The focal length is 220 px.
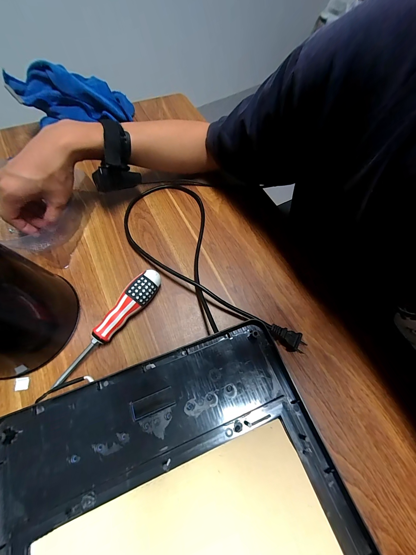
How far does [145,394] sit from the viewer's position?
22.5cm

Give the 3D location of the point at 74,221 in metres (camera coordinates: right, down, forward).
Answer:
(-0.232, -0.098, 0.387)

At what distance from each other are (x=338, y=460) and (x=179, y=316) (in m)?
0.26

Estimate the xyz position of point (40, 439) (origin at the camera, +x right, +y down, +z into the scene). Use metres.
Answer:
(-0.153, 0.148, 0.202)

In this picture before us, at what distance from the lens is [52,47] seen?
0.39m

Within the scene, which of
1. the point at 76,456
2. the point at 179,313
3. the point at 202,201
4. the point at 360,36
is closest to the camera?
the point at 360,36

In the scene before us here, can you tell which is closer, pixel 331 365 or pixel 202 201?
pixel 331 365

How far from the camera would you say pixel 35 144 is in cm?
29.3

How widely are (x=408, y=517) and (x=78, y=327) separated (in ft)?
1.47

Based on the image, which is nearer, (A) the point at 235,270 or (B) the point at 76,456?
(B) the point at 76,456

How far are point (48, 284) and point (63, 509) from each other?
0.23 meters

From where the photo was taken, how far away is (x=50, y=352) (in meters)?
0.29

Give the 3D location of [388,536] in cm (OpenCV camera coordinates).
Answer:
(19.0, 27.2, 23.4)

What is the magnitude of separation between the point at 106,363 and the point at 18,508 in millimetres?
134

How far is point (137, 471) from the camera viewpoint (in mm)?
193

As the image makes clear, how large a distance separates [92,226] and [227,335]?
302 mm

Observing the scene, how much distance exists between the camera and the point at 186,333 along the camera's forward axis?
0.31 metres

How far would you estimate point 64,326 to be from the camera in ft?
0.98

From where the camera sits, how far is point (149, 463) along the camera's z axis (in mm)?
197

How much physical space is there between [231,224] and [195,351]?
0.24 metres

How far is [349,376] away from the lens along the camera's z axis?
0.988 ft

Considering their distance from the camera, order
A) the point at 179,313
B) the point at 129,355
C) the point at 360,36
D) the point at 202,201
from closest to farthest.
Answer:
the point at 360,36 < the point at 129,355 < the point at 179,313 < the point at 202,201
